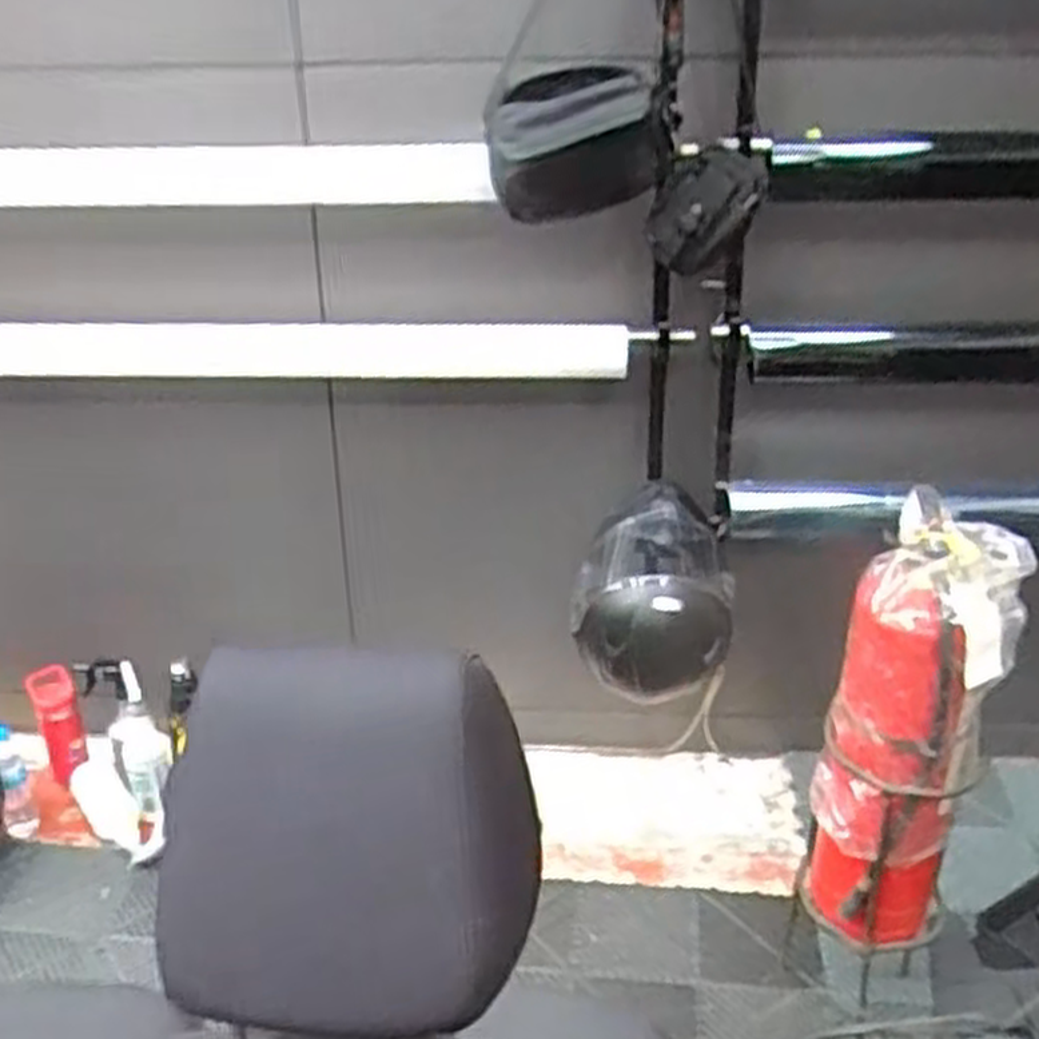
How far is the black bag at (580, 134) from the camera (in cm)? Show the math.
Endpoints: (486, 143), (655, 143)
Real span ≈ 23.2 cm
Span in the image = 655 − 486 = 169 px
Focal length ≈ 1080 px
Depth = focal length × real span / span in the image = 1080 × 23.2 / 169 = 148.3 cm
